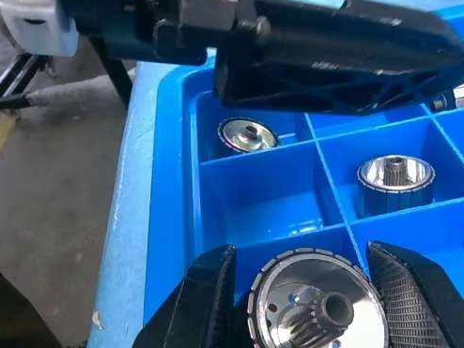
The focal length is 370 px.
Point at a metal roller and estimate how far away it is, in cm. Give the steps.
Position in the image: (394, 182)
Opposite edges: (358, 190), (435, 173)
Apparent span = √((435 - 358)² + (190 - 173)²) = 79 px
Actual span ≈ 3.4 cm
Depth = focal length × actual span / apparent span = 370 × 3.4 / 79 = 15.9 cm
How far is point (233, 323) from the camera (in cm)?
8.9
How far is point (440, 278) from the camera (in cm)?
7.7
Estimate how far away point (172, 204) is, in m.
0.139
